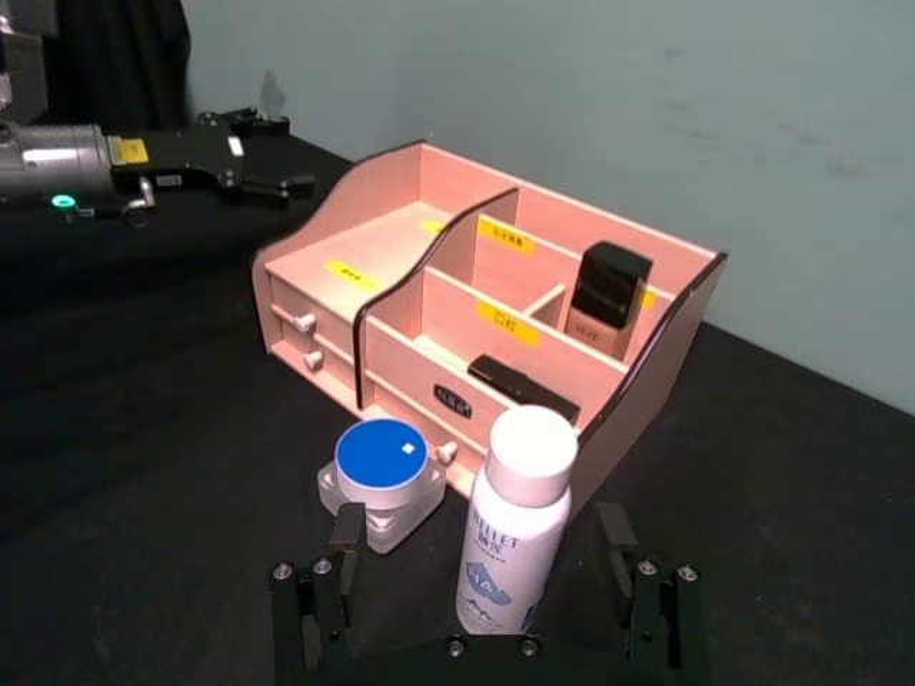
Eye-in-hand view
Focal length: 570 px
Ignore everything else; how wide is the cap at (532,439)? 3.2 cm
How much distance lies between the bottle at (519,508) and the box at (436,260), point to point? 22.0 cm
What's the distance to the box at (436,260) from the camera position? 40.3 cm
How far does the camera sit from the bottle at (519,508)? 22.7 cm
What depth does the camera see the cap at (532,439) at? 22.4 cm
